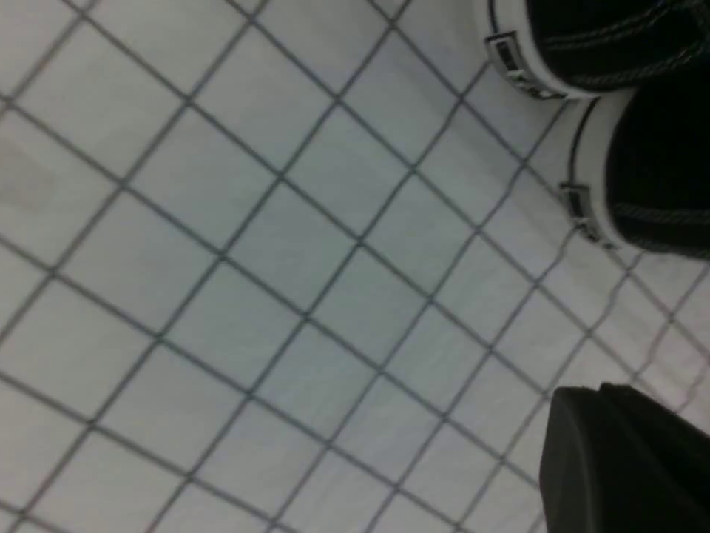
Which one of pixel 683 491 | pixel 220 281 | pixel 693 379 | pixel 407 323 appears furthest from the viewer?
pixel 693 379

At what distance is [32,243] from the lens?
245mm

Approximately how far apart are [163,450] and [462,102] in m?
0.203

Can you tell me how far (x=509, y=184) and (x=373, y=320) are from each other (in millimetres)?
96

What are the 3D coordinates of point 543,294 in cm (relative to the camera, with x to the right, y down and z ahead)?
(9.7, 1.4, 34.6)

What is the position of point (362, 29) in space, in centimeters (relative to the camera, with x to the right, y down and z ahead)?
(0.3, -10.2, 28.9)

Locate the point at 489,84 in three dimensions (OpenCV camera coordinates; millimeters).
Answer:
(63, -85, 318)

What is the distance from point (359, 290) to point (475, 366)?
0.253ft

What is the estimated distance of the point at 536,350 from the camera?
34.9 centimetres

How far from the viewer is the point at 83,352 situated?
0.256 m

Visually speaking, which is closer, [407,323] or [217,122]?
[217,122]

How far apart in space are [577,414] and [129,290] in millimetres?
201

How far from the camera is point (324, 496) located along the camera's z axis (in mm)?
308

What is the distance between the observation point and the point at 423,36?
0.988ft

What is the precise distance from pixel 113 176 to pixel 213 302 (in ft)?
0.208

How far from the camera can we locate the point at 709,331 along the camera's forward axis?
1.312ft

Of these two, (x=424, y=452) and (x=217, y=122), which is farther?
(x=424, y=452)

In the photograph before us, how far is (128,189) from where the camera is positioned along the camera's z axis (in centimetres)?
25.7

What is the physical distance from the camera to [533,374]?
0.350m

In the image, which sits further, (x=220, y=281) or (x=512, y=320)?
(x=512, y=320)

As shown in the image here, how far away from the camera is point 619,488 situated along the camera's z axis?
83 millimetres

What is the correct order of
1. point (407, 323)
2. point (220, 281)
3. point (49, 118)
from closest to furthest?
point (49, 118), point (220, 281), point (407, 323)

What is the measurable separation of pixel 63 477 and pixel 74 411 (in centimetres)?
2.7
